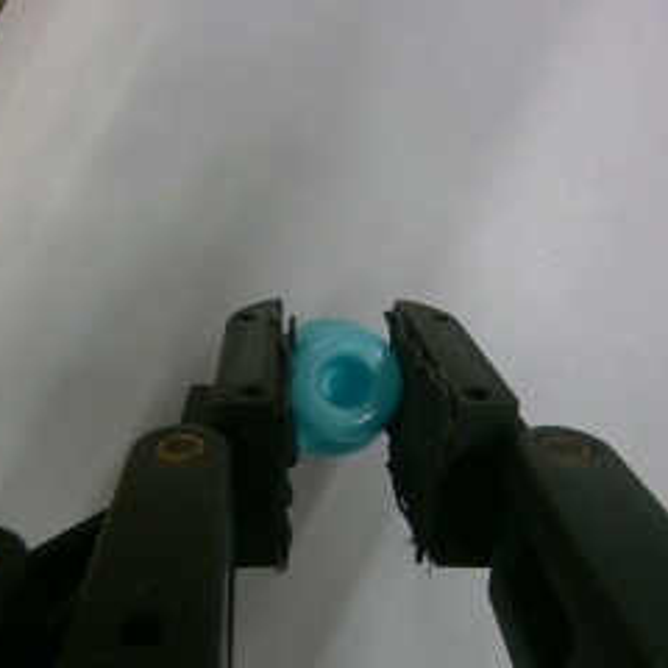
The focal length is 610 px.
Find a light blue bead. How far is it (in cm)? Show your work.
Location: (349, 382)
Opposite edges: (346, 321), (346, 452)
Size in the image = 452 − 321 = 131 px
Actual size ≈ 2.1 cm
Distance from the camera = focal length × actual size ÷ size in the image = 610 × 2.1 ÷ 131 = 9.8 cm
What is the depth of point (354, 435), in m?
0.095
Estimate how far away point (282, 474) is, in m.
0.081
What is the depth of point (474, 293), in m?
0.138
